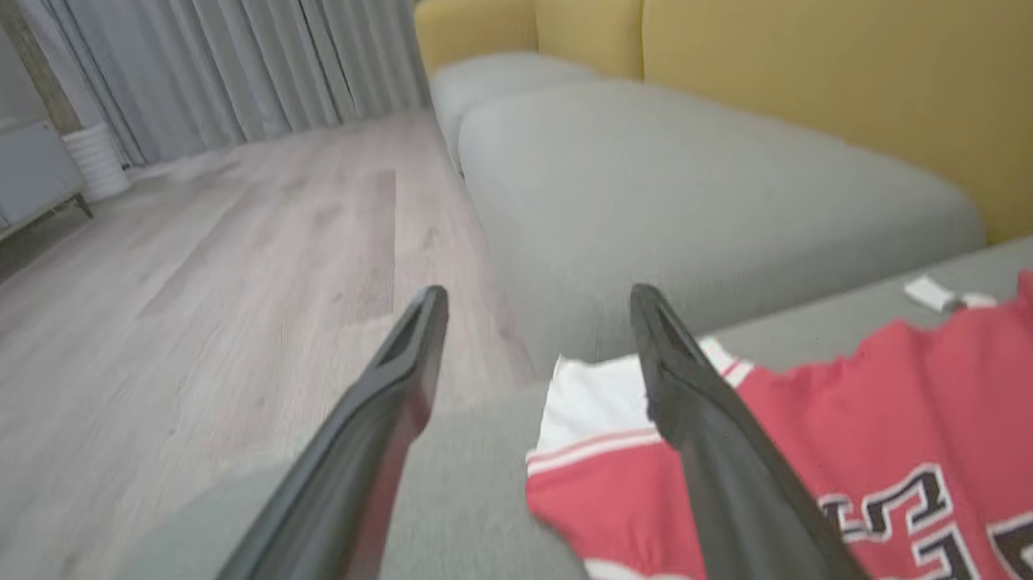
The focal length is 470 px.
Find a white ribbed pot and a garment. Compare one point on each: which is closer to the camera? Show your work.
White ribbed pot: pixel (90, 143), depth ≈ 224.6 cm
Garment: pixel (961, 438), depth ≈ 23.6 cm
Comparison: 23.6 < 224.6
Closer to the camera: garment
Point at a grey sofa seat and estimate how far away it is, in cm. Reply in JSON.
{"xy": [638, 184], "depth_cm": 64.0}
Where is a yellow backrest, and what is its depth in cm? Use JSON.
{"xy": [927, 27], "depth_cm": 61.3}
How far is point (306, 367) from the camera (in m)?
0.98
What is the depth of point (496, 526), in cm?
24.8
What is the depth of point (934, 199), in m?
0.56
